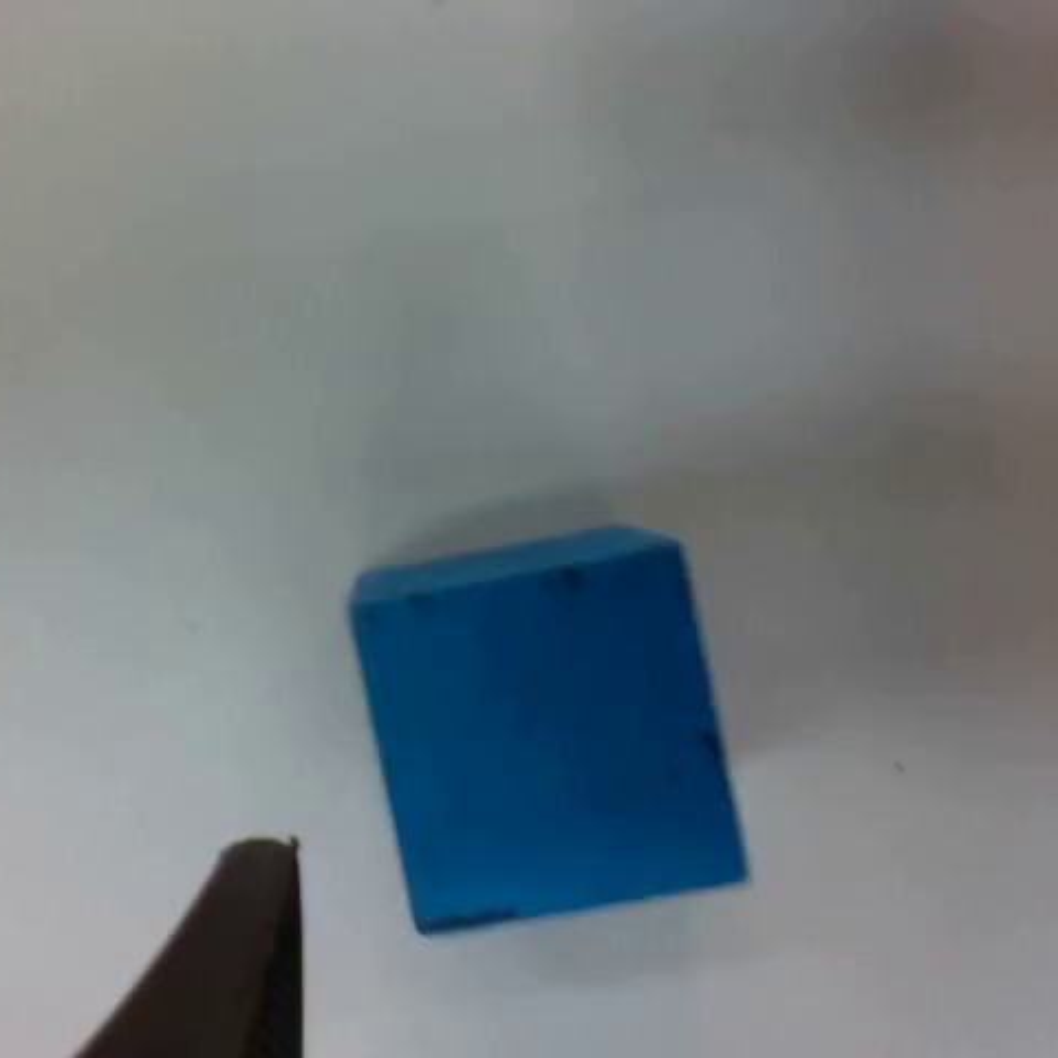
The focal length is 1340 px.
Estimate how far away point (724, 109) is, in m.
0.23
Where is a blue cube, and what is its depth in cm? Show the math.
Location: (534, 673)
Edges: (381, 761), (710, 695)
Span in the image = sqrt((710 - 381)^2 + (761 - 695)^2) = 336 px
Real span: about 4.5 cm
Distance from the camera = focal length * real span / span in the image = 1340 * 4.5 / 336 = 17.9 cm
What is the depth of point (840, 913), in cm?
23.6
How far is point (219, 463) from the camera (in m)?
0.23
